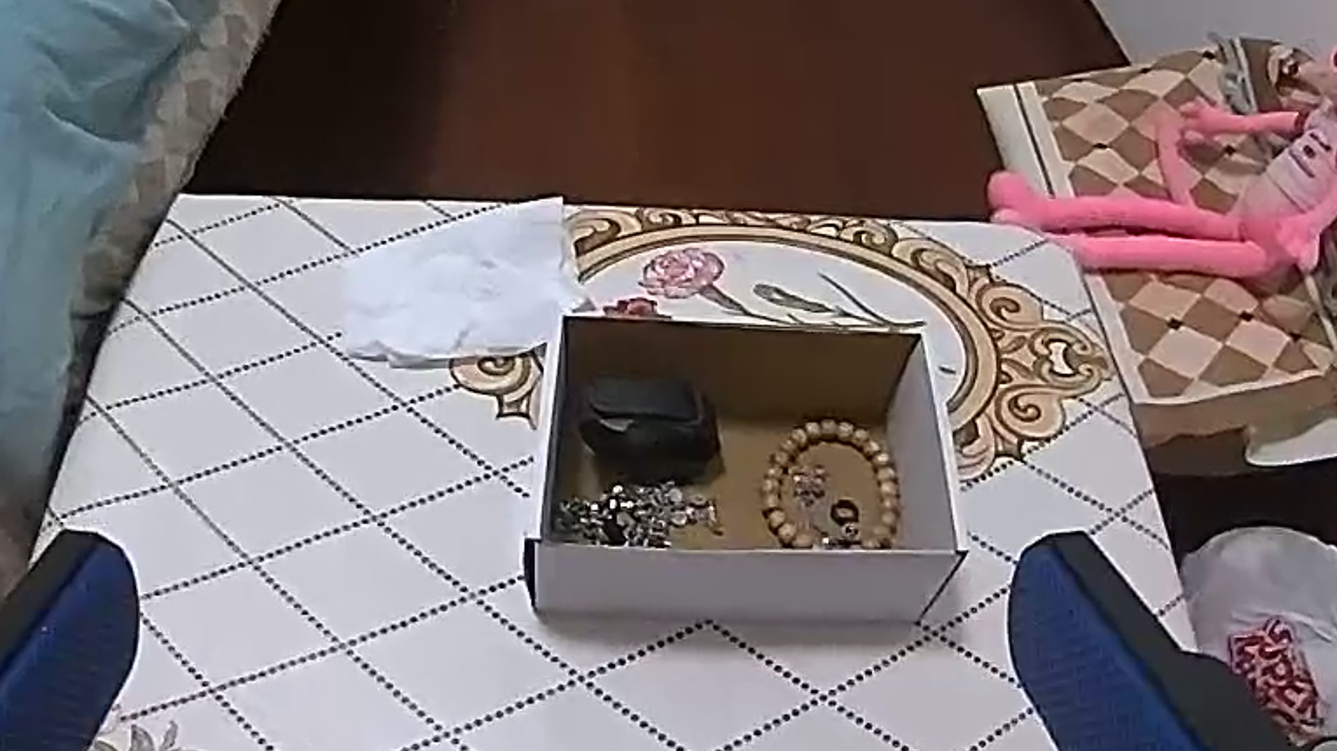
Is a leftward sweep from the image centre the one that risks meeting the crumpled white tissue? yes
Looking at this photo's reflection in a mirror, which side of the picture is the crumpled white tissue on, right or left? right
